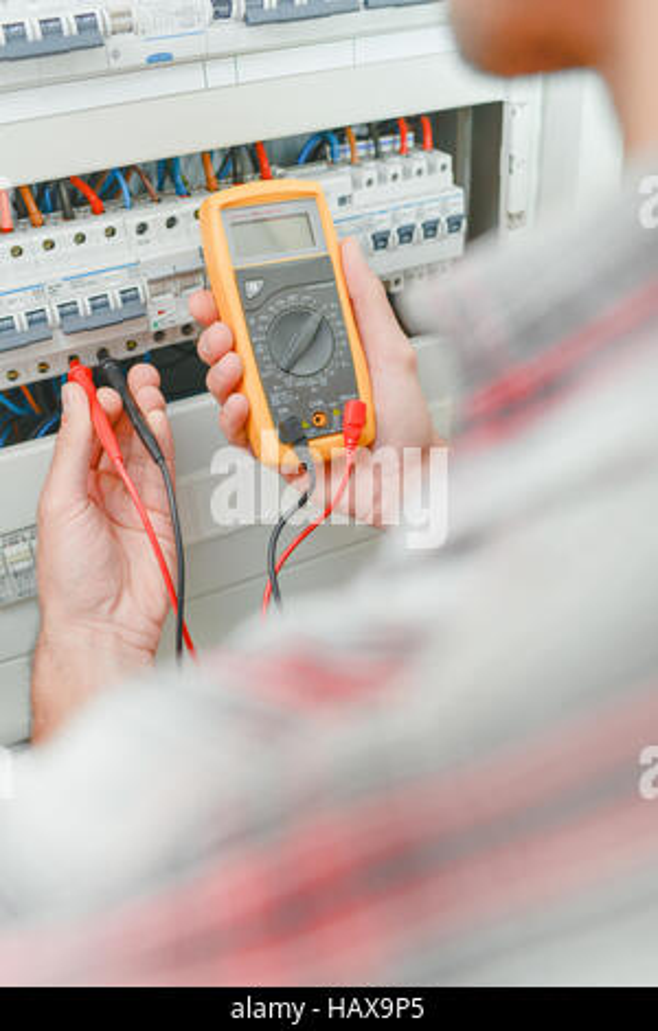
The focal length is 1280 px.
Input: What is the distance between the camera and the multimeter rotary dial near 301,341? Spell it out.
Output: Seventy-eight centimetres.
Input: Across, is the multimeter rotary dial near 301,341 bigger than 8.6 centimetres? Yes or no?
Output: No.
